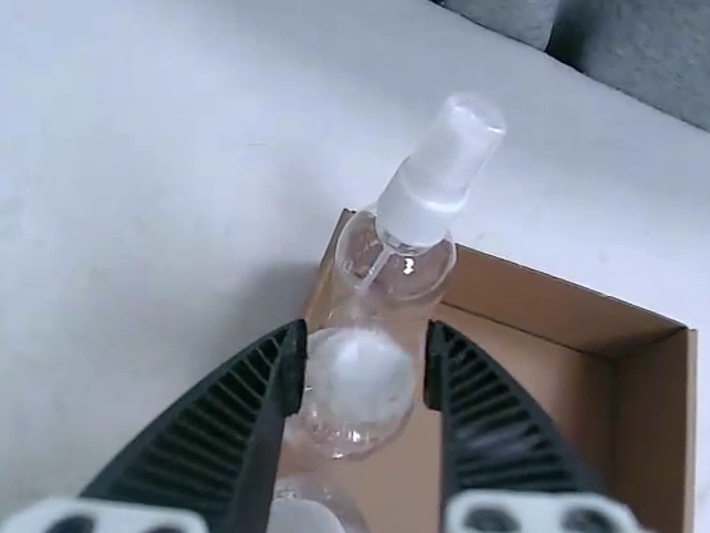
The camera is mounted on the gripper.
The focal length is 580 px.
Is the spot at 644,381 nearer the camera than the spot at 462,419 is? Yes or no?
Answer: no
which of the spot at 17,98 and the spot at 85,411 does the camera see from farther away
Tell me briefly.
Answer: That's the spot at 17,98.
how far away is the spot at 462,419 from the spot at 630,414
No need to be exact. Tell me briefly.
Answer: ~20 cm
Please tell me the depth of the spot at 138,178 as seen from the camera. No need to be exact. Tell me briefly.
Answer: Maybe 31 cm.
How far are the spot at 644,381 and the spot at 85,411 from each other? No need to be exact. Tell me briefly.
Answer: About 25 cm, straight-line.
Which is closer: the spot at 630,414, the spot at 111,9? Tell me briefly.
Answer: Should be the spot at 630,414.
